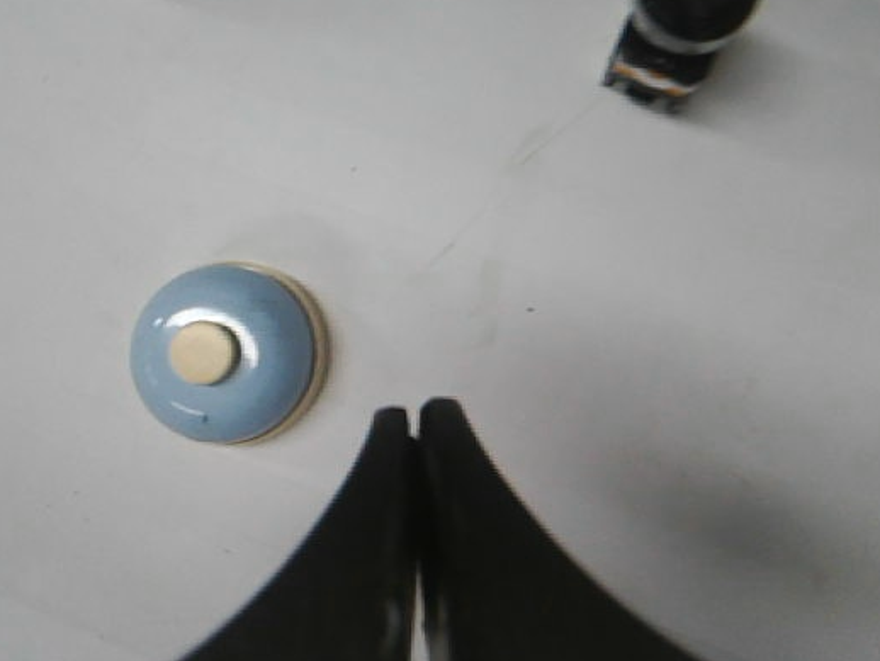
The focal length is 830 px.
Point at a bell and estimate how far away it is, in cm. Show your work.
Location: (226, 352)
Edges: (131, 353), (327, 353)
Size in pixels = 327 - 131 = 196 px
Actual size: about 6.4 cm
Depth = focal length * actual size / size in pixels = 830 * 6.4 / 196 = 27.1 cm
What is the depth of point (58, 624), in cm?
28.5
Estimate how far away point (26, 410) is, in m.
0.30
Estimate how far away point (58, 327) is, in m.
0.30
